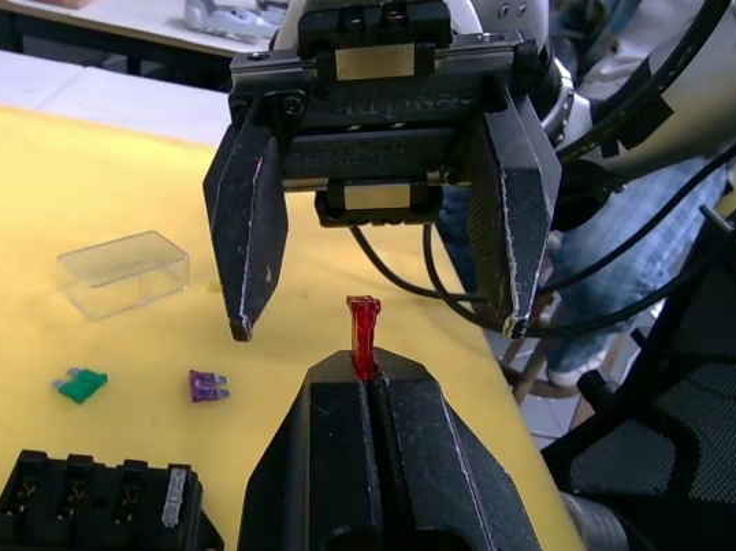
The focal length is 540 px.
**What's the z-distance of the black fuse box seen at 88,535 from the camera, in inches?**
around 6.3 in

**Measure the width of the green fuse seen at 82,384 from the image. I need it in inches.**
around 0.7 in

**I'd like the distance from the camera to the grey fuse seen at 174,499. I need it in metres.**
around 0.169 m

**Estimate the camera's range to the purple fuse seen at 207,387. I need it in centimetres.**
around 25.1 cm

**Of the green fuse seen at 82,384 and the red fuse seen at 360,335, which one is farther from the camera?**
the green fuse

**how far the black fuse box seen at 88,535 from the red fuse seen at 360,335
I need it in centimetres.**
around 12.0 cm

